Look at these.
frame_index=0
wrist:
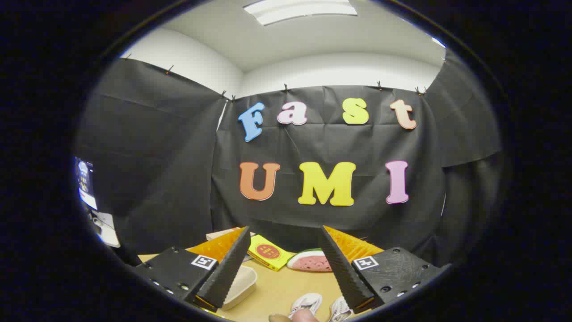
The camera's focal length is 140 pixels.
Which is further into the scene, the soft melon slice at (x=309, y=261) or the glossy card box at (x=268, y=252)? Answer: The glossy card box.
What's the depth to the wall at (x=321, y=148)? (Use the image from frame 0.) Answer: 92.8 centimeters.
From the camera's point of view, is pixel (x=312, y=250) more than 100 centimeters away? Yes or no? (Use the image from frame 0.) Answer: No.
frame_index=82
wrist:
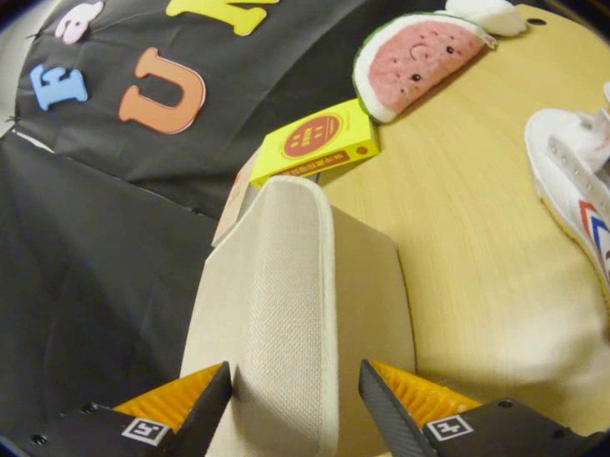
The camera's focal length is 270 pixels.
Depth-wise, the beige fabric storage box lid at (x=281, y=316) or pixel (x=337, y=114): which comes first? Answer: The beige fabric storage box lid at (x=281, y=316).
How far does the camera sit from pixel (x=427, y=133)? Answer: 34.6 centimeters.
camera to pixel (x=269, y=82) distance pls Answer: 63.0 centimeters.
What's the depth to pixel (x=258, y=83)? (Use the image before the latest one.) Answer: 154.8 centimeters.
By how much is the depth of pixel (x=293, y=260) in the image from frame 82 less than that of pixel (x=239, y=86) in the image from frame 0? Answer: 149.0 centimeters.
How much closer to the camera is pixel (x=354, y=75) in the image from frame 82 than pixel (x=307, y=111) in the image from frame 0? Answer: 64.5 centimeters.
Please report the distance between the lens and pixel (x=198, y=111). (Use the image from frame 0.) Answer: 102.8 centimeters.
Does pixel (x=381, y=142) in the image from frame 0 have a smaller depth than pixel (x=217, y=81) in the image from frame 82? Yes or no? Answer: No.
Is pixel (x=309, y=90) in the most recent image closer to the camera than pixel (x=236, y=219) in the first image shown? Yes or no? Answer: Yes.
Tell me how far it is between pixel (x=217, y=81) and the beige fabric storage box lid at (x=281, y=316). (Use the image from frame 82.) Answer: 77.0 centimeters.
